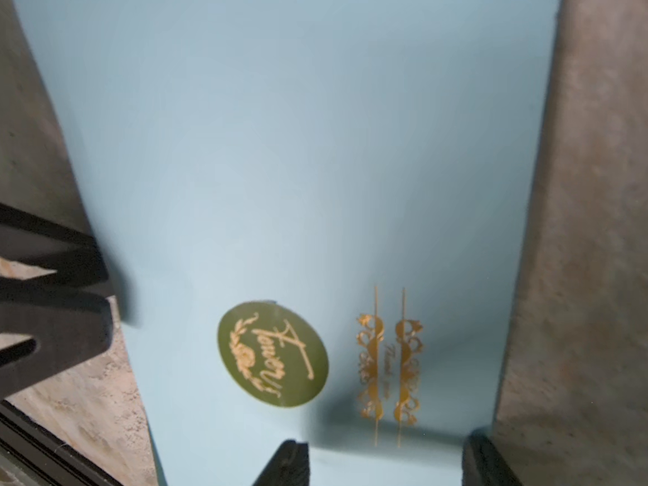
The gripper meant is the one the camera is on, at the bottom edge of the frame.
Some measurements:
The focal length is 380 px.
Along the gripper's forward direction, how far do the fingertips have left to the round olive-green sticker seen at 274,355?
2 centimetres more.
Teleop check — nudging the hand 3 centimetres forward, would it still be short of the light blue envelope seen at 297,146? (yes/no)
No
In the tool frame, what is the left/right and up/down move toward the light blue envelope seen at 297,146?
Move 2 centimetres to the left and 7 centimetres up.
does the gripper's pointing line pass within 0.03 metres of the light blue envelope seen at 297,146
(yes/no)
No
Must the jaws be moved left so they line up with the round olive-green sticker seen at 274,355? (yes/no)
Yes
